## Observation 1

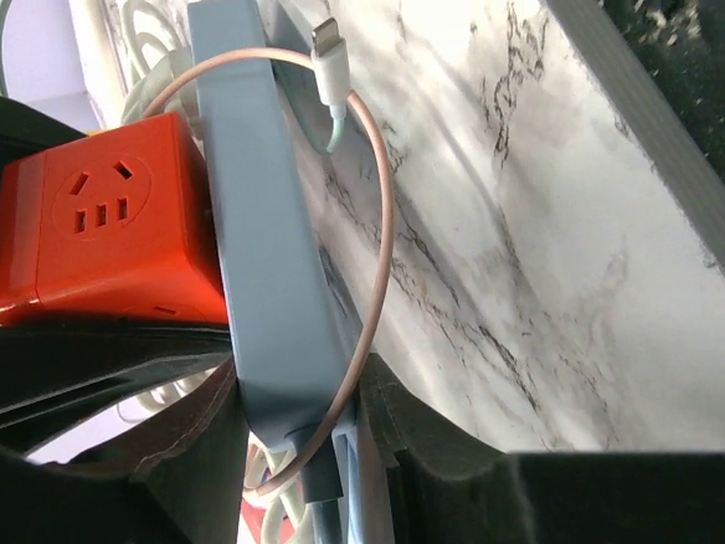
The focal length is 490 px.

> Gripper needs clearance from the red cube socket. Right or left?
Right.
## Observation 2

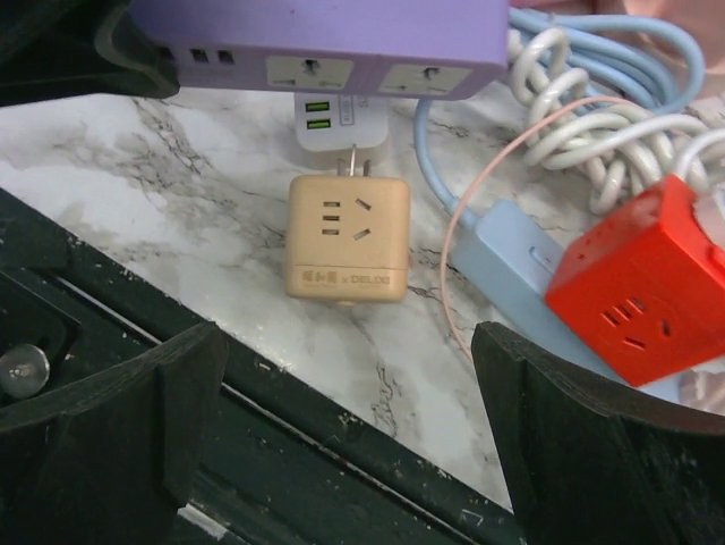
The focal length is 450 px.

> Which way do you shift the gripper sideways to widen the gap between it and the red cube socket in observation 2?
Left.
